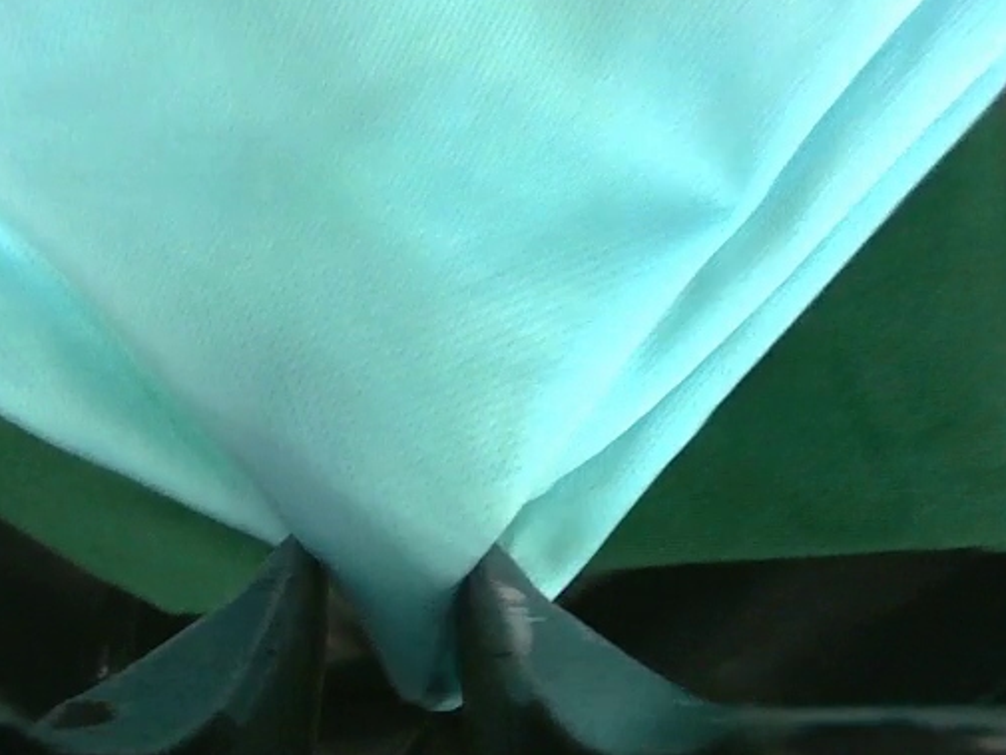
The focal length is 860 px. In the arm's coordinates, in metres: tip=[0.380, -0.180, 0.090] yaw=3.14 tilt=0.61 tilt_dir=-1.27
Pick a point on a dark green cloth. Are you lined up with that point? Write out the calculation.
Dark green cloth: at (869, 449)
Where the gripper would land if it went straight down: (388, 538)
Error right in the picture ≈ 0.070 m
Error up in the picture ≈ 0.025 m
Picture right, in the arm's axes = (cos(yaw), sin(yaw)) = (cos(3.14), sin(3.14)) = (-1.000, 0.002)
Picture up, in the arm's axes = (-sin(yaw), cos(yaw)) = (-0.002, -1.000)
Move = error right × picture right + error up × picture up = 0.070 × (-1.000, 0.002) + 0.025 × (-0.002, -1.000) = (-0.070, -0.025) m
Goal = tip + move = (0.380, -0.180) + (-0.070, -0.025) = (0.310, -0.205) m
Length of the move = √((-0.070)² + (-0.025)²) = 0.074 m
Lined up (within 0.02 m)? 0.074 ≥ 0.02, so no
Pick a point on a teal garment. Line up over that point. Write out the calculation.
Teal garment: at (359, 230)
Where the gripper would land if it went straight down: (388, 538)
Error right in the picture ≈ -0.001 m
Error up in the picture ≈ 0.054 m
Picture right, in the arm's axes = (cos(yaw), sin(yaw)) = (cos(3.14), sin(3.14)) = (-1.000, 0.002)
Picture up, in the arm's axes = (-sin(yaw), cos(yaw)) = (-0.002, -1.000)
Move = error right × picture right + error up × picture up = -0.001 × (-1.000, 0.002) + 0.054 × (-0.002, -1.000) = (0.001, -0.054) m
Goal = tip + move = (0.380, -0.180) + (0.001, -0.054) = (0.381, -0.234) m
Length of the move = √(0.001² + (-0.054)²) = 0.054 m
Already lined up (within 0.02 m)? 0.054 ≥ 0.02, so no
